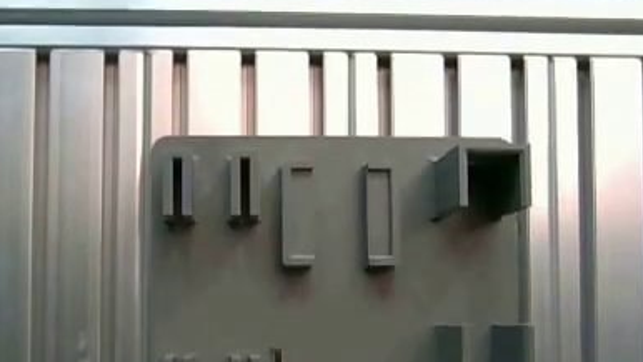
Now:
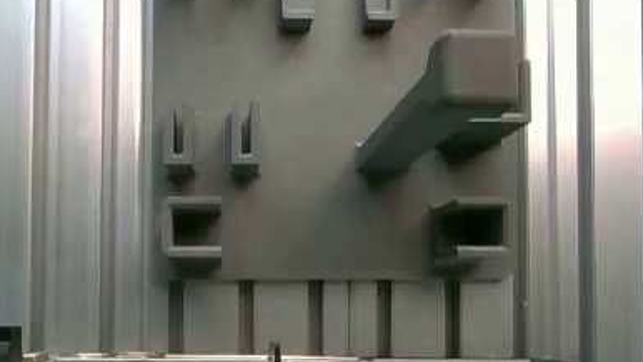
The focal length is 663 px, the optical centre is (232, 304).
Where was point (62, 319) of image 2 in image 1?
out of view
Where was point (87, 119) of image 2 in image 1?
[85, 351]
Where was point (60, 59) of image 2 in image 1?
[58, 296]
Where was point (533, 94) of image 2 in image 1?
[538, 327]
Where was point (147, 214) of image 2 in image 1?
out of view
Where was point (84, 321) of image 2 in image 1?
out of view
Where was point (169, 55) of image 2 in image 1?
[167, 295]
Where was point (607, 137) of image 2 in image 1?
out of view
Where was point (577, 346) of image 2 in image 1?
out of view
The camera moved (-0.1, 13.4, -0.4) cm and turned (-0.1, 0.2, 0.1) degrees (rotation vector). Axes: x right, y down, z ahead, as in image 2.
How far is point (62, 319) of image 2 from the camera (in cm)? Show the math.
Match in image 1: out of view, so can't triangulate
Depth by eye ≈ 37.2 cm
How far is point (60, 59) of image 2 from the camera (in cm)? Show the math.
Match in image 1: (58, 296)
Lens distortion: small
With the camera's turn undone = (58, 296) rotated by (0.1, -0.2, -0.1) degrees = (56, 295)
Parallax in y = 295 - 59 = 236 px
Pixels from centre = 295 - 304 = -9 px
Depth = (focal length * move down - pixels from centre * move ahead) / parallax = (663 * 13.4 - (-9) * (-0.4)) / 236 = (8884.2 - 3.6) / 236 = 8880.6 / 236 = 37.6 cm
